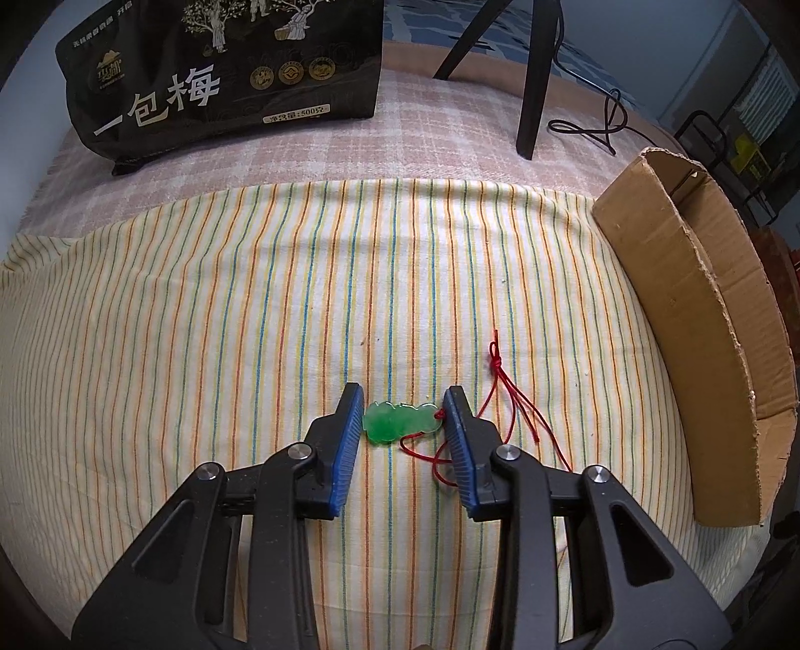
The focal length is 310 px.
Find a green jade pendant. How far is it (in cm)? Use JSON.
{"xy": [387, 420], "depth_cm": 11.6}
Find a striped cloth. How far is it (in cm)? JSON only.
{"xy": [184, 335], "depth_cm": 11.7}
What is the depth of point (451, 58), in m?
0.210
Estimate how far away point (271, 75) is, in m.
0.138
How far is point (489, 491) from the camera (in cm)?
6.7
